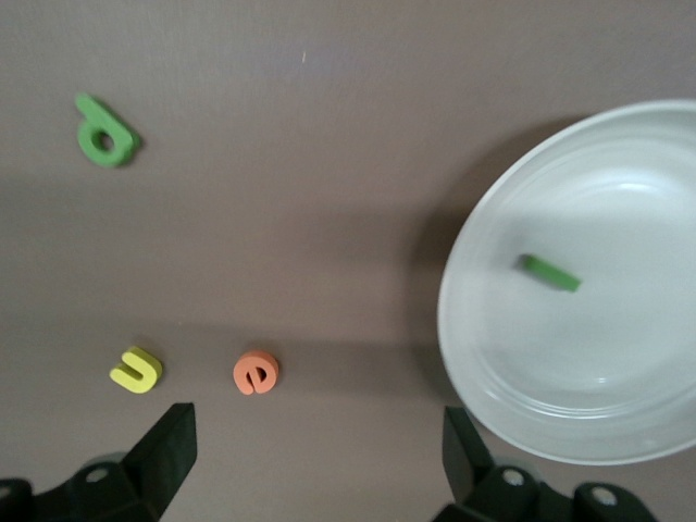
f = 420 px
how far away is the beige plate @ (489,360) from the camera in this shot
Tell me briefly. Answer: In this image, the depth of the beige plate @ (489,360) is roughly 245 millimetres.
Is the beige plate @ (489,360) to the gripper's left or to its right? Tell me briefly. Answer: Relative to the gripper, the beige plate @ (489,360) is on the right.
